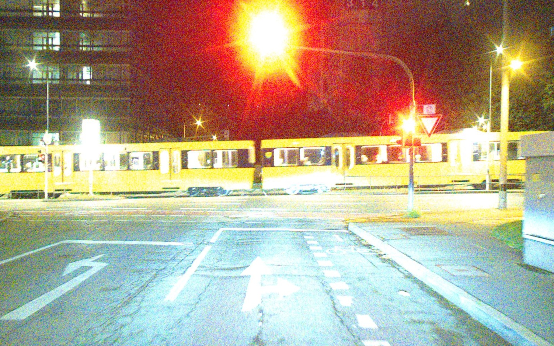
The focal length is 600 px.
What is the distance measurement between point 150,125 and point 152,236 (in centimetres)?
6724

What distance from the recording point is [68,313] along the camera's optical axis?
6227mm

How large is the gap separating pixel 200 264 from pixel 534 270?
5006mm

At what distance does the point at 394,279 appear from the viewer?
8473mm

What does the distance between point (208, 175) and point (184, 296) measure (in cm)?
3150

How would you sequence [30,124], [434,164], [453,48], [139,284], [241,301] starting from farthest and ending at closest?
[30,124] → [453,48] → [434,164] → [139,284] → [241,301]

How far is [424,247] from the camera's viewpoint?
10.9 meters

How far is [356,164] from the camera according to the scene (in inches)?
1481

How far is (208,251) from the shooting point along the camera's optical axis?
11.1m

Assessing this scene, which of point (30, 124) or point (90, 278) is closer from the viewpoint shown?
point (90, 278)

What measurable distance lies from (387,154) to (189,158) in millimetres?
13461

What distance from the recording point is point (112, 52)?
233 feet

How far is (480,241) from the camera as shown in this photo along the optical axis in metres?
11.6

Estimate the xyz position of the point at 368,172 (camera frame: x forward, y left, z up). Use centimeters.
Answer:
(3756, -578, 3)

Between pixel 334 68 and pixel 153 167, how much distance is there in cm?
4565

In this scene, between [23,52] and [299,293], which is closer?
[299,293]

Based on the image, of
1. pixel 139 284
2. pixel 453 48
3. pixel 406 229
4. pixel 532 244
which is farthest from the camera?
pixel 453 48

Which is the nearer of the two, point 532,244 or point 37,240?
point 532,244

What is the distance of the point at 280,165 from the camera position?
38.1 m

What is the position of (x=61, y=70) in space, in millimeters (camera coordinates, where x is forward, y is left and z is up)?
(71023, 25635, 11616)

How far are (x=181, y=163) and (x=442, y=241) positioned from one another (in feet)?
93.7

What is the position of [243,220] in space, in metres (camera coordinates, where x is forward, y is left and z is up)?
(18.65, 1.05, -1.42)

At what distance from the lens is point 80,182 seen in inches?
1544
